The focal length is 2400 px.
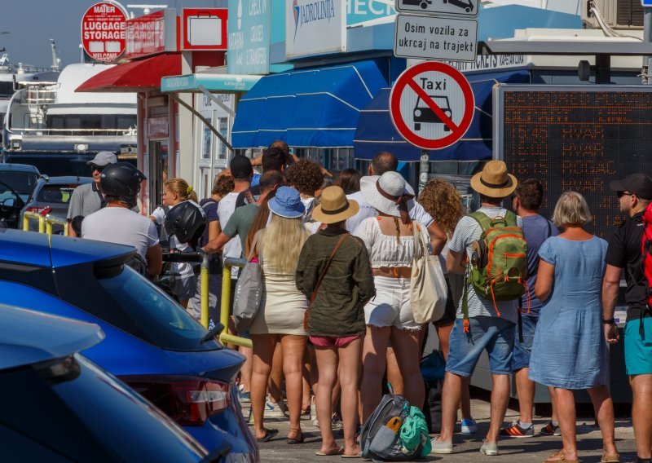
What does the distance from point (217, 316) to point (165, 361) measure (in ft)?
38.6

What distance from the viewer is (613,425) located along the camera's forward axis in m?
15.0

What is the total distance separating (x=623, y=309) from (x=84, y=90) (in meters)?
38.3

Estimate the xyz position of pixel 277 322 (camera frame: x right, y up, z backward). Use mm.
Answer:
(-320, -600, -15867)

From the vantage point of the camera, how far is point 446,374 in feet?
52.6

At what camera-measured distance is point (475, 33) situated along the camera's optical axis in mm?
19406

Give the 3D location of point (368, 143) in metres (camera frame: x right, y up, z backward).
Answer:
(0.50, 1.03, -28.25)

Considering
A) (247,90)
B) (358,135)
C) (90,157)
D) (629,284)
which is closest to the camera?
(629,284)

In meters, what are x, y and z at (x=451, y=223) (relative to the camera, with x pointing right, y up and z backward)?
(0.91, 0.06, -17.42)

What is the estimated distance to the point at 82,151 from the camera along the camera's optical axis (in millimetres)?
65875

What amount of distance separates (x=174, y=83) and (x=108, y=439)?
39.1 m

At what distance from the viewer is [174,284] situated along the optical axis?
19828 millimetres

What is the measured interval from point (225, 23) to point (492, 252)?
1521 inches

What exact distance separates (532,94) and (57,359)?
45.4 feet

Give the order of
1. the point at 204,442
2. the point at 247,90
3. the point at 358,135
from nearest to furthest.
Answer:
the point at 204,442 < the point at 358,135 < the point at 247,90

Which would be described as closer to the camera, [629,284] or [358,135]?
[629,284]

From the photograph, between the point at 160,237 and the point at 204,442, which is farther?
the point at 160,237

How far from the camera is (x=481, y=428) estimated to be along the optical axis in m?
17.8

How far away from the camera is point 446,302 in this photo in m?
16.3

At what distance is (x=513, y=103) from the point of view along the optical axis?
18766 mm

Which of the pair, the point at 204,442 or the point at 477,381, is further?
the point at 477,381

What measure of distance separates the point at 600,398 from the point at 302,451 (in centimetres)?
210

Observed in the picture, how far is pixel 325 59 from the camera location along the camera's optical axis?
38.4 metres
